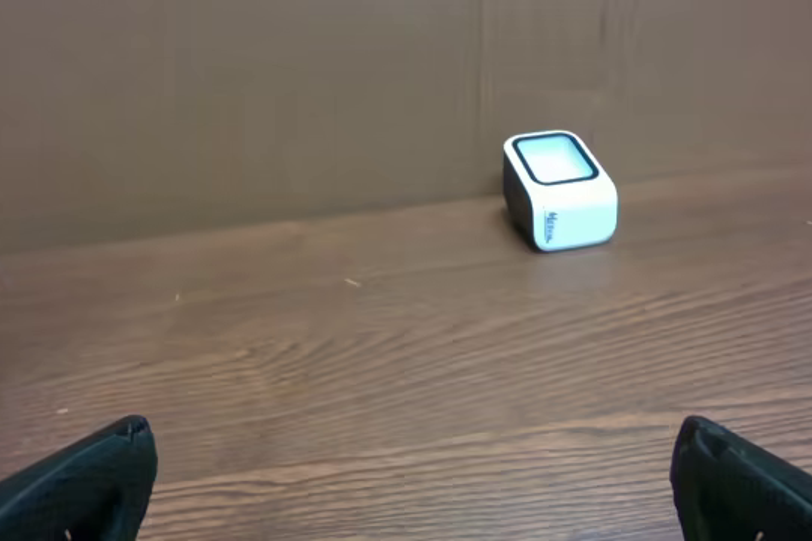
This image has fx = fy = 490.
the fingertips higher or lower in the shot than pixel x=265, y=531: higher
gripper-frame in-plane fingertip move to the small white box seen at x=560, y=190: right: 150 mm, down: 66 mm
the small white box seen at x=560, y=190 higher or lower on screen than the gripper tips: higher
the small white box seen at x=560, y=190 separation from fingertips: 428 mm
